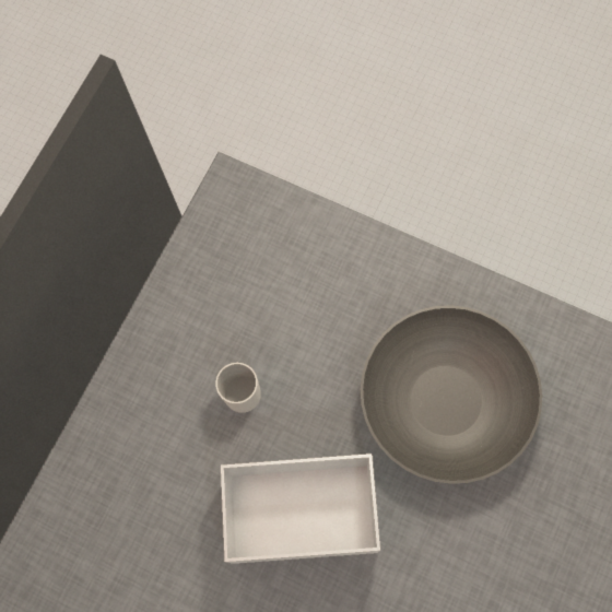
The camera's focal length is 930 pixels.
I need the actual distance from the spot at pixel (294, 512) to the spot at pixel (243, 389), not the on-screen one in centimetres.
15.1
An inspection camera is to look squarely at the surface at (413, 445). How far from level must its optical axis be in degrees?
57
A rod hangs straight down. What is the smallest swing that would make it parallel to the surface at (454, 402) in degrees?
90
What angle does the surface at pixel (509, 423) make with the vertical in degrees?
50
